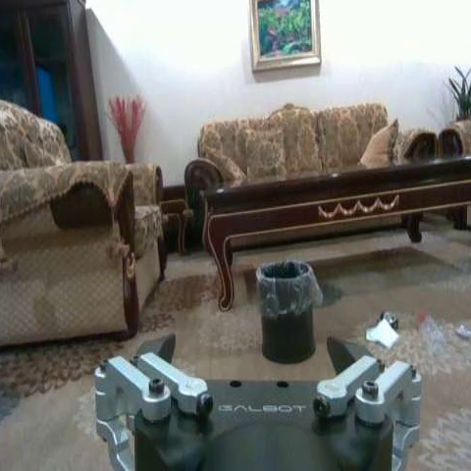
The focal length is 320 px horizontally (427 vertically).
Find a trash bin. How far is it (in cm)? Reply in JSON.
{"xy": [288, 289], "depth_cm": 118.5}
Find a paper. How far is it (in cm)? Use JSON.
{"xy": [383, 334], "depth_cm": 128.4}
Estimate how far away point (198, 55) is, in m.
3.514
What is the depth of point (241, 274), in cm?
229.2
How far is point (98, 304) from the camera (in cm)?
150.3
